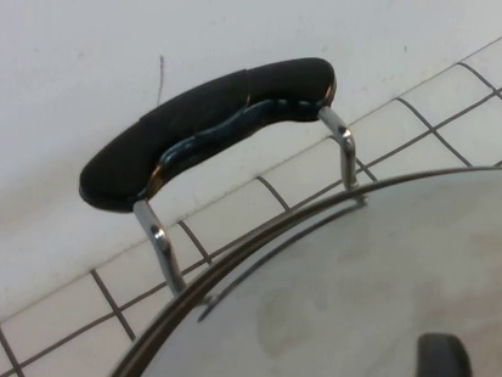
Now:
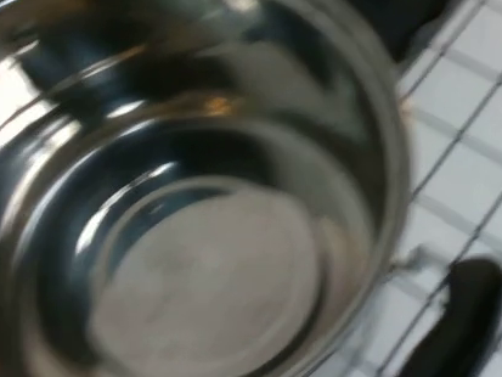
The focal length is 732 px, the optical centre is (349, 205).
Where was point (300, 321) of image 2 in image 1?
out of view
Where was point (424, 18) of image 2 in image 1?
out of view
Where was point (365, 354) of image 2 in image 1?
out of view
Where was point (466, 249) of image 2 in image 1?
out of view
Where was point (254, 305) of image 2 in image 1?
out of view
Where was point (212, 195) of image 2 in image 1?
out of view
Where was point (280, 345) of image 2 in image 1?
out of view
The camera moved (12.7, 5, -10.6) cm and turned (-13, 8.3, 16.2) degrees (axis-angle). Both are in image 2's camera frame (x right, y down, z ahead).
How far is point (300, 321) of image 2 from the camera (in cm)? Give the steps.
In image 1: out of view, so can't triangulate
Depth ≈ 39.6 cm
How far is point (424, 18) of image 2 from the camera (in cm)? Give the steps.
In image 1: out of view, so can't triangulate
Depth ≈ 47.8 cm
